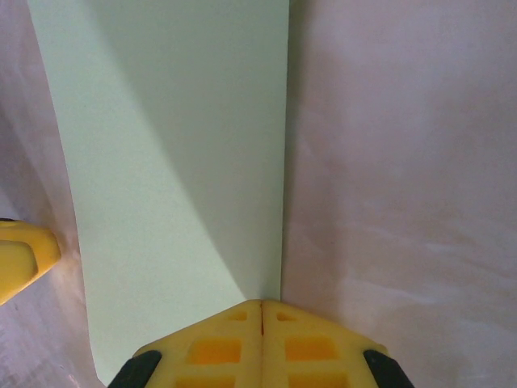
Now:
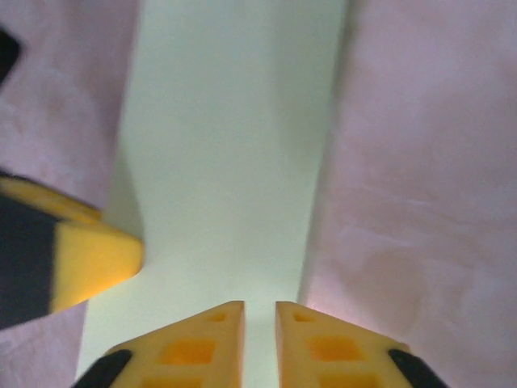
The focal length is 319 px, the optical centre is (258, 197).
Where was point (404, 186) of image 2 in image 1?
[417, 224]
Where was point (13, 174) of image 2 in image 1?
out of view
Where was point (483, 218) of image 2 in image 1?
out of view
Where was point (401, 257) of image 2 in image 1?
[425, 318]
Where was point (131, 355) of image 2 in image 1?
on the gripper
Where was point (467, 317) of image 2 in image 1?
out of view
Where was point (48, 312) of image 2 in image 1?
moved
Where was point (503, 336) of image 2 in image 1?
out of view
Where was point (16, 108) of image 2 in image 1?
out of view
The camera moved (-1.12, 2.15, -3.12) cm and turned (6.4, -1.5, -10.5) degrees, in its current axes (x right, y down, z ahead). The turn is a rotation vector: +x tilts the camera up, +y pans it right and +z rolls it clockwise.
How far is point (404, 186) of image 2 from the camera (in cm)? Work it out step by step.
Match in image 1: (417, 224)
Lens distortion: small
Without the rotation = (417, 224) rotated by (-6.4, 1.5, 10.5) degrees = (420, 291)
Disparity in y = 291 - 186 = 105 px
Pixels from centre = 291 - 197 = 94 px
Depth = (focal length * move down - pixels from centre * move ahead) / disparity = (319 * 2.15 - 94 * (-3.12)) / 105 = (685.85 - (-293.28)) / 105 = 979.13 / 105 = 9.3 cm
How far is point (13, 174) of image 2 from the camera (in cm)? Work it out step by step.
Match in image 1: out of view, so can't triangulate
Estimated depth ~ 14.7 cm
